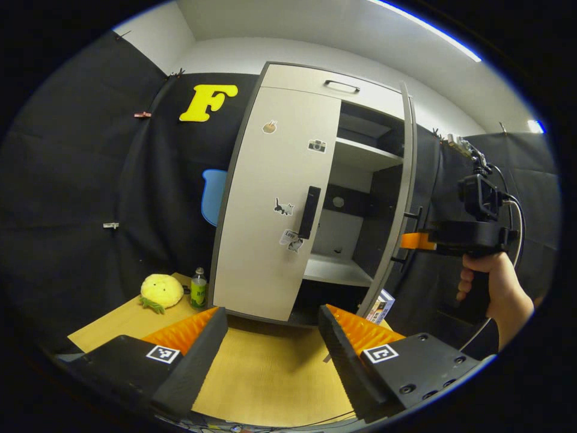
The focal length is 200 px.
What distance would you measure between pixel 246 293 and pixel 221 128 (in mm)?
858

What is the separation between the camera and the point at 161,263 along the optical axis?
90.4cm

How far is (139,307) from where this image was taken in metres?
0.522

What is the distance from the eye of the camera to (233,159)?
0.491 m

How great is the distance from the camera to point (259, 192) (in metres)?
0.502

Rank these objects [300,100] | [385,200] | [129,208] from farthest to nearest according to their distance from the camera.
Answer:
[129,208], [385,200], [300,100]

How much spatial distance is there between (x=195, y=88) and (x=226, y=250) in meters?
1.044

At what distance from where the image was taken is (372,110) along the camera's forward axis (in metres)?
0.487

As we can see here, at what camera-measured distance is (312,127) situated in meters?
0.485

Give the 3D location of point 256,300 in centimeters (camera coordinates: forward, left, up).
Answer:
(55.8, 9.7, -30.9)

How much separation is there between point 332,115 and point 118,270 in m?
1.369

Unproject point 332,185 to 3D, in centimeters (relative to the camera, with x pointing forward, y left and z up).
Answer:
(80.2, -18.8, 15.0)

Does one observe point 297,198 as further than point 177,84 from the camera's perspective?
No

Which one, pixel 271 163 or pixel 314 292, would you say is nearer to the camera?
pixel 271 163

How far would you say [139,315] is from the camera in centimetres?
47.8

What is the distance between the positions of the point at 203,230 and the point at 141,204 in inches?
16.09

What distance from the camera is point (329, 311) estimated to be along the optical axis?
13.1 centimetres

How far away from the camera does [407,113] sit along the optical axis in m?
0.463

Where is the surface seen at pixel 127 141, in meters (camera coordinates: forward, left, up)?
(0.679, 0.844, 0.469)

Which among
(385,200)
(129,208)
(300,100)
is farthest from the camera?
(129,208)

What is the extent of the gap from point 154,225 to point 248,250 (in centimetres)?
71.1

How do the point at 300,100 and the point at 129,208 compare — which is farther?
the point at 129,208

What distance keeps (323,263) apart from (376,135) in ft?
2.090
